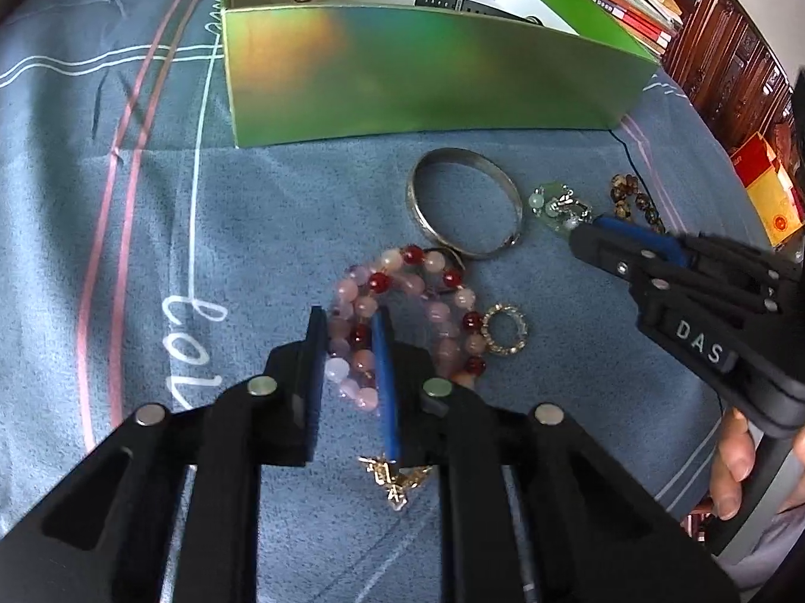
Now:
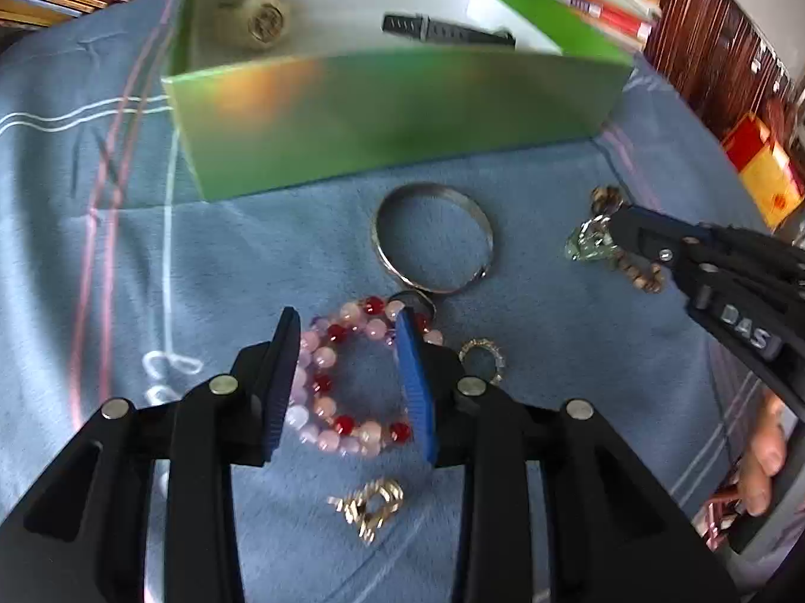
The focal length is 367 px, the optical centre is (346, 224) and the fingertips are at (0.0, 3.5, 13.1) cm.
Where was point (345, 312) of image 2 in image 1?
[385, 259]
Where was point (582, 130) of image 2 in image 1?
[603, 121]
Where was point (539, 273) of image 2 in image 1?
[563, 248]
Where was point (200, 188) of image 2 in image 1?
[235, 132]
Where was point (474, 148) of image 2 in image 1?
[503, 124]
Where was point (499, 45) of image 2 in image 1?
[526, 22]
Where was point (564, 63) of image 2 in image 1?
[586, 47]
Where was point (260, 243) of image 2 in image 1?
[294, 191]
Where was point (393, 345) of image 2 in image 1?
[426, 303]
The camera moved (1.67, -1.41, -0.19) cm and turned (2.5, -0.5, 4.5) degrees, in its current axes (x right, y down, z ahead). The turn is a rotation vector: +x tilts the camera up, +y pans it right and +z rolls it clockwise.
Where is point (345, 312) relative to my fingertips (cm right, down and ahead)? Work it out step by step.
Same point in image 1: (385, 259)
Lens distortion: small
Corrected for the turn = (385, 259) rotated by (-2.5, 0.5, -4.5) degrees = (392, 272)
Shift in x = 392 − 345 = 47 px
Pixels from centre = 392 − 346 = 46 px
Depth = (focal length × move right − pixels from centre × move ahead) ÷ shift = (367 × 1.67 − 46 × (-0.19)) ÷ 47 = (612.89 − (-8.74)) ÷ 47 = 621.63 ÷ 47 = 13.2 cm
Right of the camera = (x − centre x) × depth ÷ focal length = (345 − 346) × 13.2 ÷ 367 = 0.0 cm
Down from the camera = (y − centre y) × depth ÷ focal length = (312 − 224) × 13.2 ÷ 367 = 3.2 cm
Offset = (right, down, depth) − fingertips = (0.0, 3.2, 13.2) − (0.0, 3.5, 13.1) = (0.0, -0.3, 0.1) cm
Between the fingers? yes
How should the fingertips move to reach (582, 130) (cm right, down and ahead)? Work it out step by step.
Same point in image 1: (603, 121)
Lens distortion: too large to triangulate
Estimated depth ≈ 21.8 cm
Right of the camera ≈ 17.0 cm
Down from the camera ≈ -6.8 cm
Offset = (right, down, depth) − fingertips = (17.0, -6.8, 21.8) − (0.0, 3.5, 13.1) = (17.0, -10.3, 8.7) cm
Between the fingers? no
